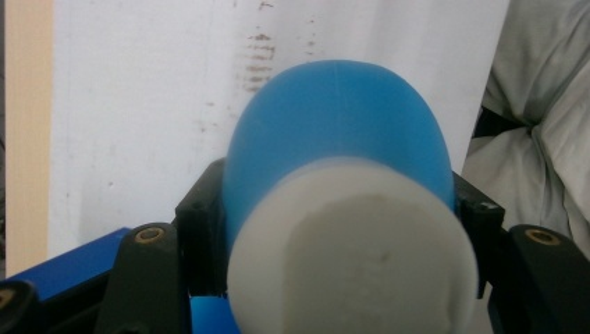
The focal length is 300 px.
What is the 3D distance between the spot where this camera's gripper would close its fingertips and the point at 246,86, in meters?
0.257

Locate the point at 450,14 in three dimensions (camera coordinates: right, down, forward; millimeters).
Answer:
(155, -153, 301)

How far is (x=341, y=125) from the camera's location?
0.072 meters

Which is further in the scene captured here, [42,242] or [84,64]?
[42,242]

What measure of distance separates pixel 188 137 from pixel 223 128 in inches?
1.79

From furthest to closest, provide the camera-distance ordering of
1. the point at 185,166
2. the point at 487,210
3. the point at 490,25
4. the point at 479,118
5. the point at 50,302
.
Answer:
the point at 479,118
the point at 185,166
the point at 490,25
the point at 50,302
the point at 487,210

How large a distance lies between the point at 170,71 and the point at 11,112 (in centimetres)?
25.4

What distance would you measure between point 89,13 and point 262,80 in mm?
226

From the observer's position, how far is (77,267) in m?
0.294

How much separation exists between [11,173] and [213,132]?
0.324 meters

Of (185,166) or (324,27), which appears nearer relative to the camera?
(324,27)

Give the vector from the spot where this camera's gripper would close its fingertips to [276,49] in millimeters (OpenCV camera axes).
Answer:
(-30, -137, 217)

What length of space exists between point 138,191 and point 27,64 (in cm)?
22.1

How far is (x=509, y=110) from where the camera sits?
1.519 ft

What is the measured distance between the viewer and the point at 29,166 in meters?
0.421

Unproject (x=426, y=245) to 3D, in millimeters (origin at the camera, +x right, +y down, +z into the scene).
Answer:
(25, 15, 56)

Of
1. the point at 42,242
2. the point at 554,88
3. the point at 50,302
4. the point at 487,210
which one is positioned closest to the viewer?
the point at 487,210

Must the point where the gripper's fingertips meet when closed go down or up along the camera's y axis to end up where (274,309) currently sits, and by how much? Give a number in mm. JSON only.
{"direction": "down", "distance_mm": 19}

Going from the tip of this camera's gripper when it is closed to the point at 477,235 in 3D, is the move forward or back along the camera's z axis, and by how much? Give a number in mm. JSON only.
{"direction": "back", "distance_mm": 39}

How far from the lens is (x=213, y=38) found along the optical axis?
339 millimetres

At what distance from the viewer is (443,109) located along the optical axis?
1.032ft

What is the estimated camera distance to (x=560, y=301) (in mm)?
52

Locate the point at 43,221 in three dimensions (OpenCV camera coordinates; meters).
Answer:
(-0.363, 0.079, 0.432)

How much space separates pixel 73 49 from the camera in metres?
0.367

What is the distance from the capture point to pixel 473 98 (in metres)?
0.309

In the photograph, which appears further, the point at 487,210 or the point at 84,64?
the point at 84,64
